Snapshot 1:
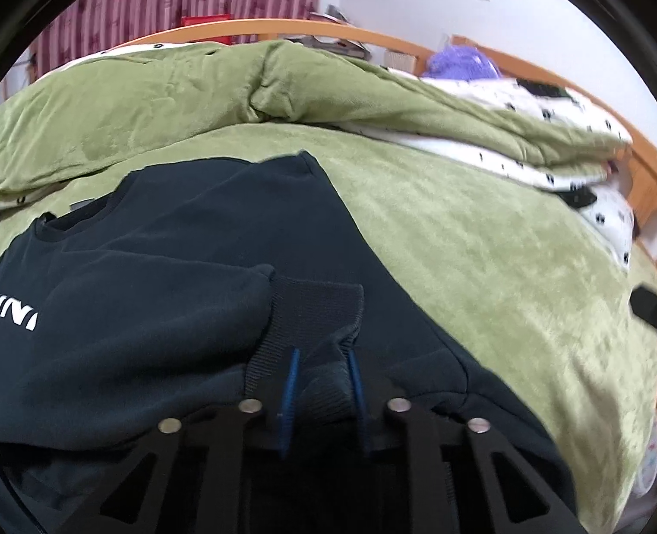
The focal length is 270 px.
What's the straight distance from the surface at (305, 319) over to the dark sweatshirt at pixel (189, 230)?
Around 11.9 cm.
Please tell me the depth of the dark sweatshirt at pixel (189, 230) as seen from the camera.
Around 18.3 cm.
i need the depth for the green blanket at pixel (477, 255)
Around 22.3 cm.
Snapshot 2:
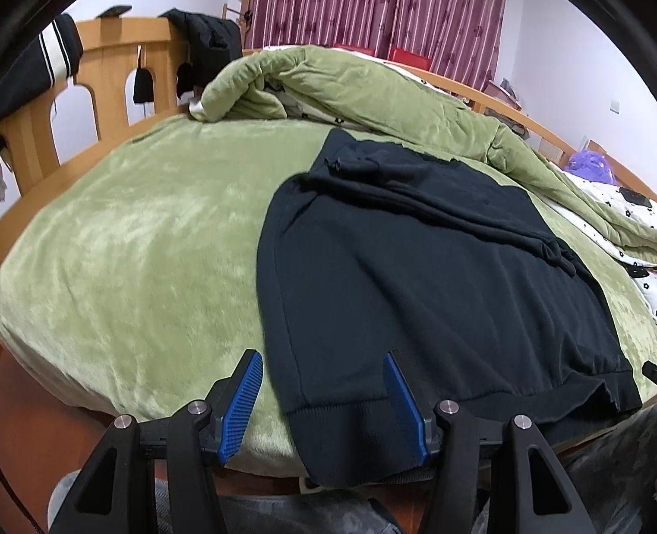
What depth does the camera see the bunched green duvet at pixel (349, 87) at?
Around 64.4 cm.
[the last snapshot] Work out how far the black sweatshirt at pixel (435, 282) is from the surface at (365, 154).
Around 34.1 cm.
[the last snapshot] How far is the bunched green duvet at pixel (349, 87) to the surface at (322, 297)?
Around 70.3 cm.
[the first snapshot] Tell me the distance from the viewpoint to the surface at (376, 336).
Around 13.8 cm.
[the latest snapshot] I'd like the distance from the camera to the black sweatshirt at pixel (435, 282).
Around 23.9 cm.
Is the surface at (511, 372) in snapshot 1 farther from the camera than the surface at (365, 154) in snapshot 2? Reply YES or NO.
NO.
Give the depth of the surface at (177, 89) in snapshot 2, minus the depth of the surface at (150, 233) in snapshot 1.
53.0 cm.
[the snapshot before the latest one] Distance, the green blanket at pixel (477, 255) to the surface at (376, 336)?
Around 15.1 cm.
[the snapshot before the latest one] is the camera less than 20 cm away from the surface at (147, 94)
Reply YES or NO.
NO.
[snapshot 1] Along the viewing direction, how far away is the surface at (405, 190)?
Around 28.6 cm.
